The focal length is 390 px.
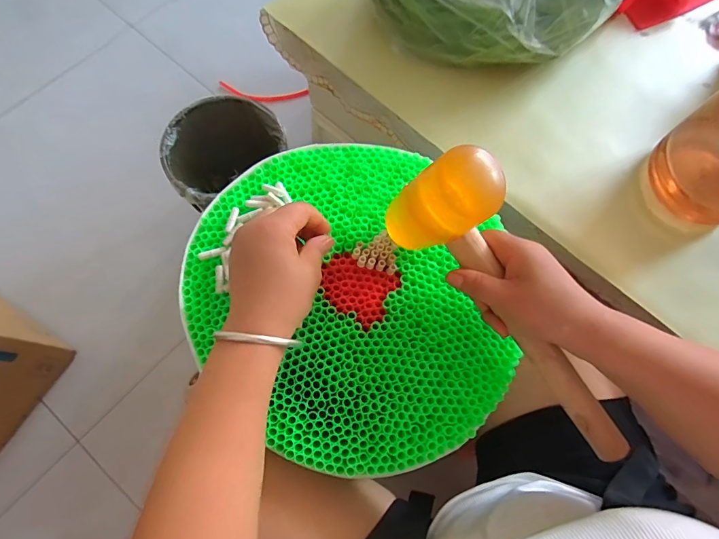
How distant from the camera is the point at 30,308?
2.898 feet

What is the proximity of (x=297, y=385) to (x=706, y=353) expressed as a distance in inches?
13.15

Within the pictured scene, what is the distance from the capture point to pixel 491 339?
38.0cm

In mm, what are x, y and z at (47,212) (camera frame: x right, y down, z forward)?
(-739, -129, 941)

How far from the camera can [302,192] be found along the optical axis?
42.9 centimetres

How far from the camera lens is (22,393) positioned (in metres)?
0.754

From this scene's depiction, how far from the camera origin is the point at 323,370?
1.208 ft

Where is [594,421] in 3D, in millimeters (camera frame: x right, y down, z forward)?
(211, 138, 341)

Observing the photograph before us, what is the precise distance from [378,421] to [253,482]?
0.130m

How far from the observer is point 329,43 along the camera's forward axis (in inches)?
21.83

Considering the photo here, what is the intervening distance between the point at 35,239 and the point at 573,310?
111.9 cm

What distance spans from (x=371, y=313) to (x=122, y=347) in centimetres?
74.0

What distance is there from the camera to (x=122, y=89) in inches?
38.49

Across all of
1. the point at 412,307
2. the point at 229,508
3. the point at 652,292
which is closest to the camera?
the point at 229,508

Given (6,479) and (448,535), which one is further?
(6,479)

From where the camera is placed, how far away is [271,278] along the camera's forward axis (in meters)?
0.286

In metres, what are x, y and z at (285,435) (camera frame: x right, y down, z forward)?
(-0.067, 0.151, 0.342)

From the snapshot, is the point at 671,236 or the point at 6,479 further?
the point at 6,479

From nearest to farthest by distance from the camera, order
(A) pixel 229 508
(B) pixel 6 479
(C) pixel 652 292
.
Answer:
(A) pixel 229 508, (C) pixel 652 292, (B) pixel 6 479

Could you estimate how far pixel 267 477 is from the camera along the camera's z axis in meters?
0.356

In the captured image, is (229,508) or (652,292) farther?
(652,292)

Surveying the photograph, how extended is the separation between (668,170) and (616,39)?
0.227 metres

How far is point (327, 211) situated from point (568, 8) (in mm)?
347
